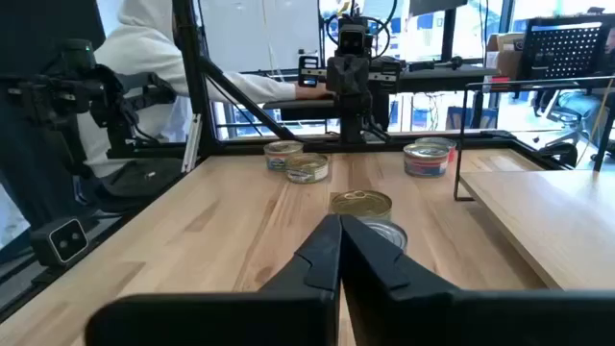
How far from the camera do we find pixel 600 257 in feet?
0.947

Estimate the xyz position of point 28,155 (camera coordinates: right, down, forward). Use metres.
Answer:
(-0.961, -0.063, 1.039)

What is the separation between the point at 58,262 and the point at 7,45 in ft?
3.843

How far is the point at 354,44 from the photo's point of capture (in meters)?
0.558

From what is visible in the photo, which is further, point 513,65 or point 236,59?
point 236,59

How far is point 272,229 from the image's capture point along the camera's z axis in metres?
0.452

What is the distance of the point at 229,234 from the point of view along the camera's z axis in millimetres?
444

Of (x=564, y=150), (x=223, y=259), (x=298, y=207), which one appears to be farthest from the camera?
(x=564, y=150)

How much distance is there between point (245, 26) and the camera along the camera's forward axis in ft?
11.859

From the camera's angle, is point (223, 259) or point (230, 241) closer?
point (223, 259)

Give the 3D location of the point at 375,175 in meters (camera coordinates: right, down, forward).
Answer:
(0.120, 0.003, 0.613)

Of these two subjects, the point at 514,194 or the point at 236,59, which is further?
the point at 236,59

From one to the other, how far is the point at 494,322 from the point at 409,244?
38.4cm

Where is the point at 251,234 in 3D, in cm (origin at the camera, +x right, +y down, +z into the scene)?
(-8.8, 8.5, 44.1)

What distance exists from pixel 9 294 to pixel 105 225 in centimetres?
13.7

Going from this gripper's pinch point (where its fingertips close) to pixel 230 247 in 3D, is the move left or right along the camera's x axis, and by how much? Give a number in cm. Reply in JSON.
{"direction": "left", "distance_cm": 12.2}

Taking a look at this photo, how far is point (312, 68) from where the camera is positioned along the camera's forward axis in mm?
578

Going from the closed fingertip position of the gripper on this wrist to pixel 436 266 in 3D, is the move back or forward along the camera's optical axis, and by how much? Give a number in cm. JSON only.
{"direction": "forward", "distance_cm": 24.7}

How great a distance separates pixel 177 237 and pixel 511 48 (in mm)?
2456

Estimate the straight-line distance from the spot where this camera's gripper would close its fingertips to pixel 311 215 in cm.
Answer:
37.5

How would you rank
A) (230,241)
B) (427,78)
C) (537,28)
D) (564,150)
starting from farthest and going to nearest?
(537,28) > (427,78) > (564,150) > (230,241)

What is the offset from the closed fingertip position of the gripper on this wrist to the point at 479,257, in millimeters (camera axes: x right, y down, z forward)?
(185, 80, 257)

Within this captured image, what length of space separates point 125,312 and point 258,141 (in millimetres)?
806

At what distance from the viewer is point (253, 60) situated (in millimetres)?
3761

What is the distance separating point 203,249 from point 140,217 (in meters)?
0.167

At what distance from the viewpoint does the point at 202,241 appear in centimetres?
42.9

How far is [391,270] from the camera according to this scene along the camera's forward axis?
6.6cm
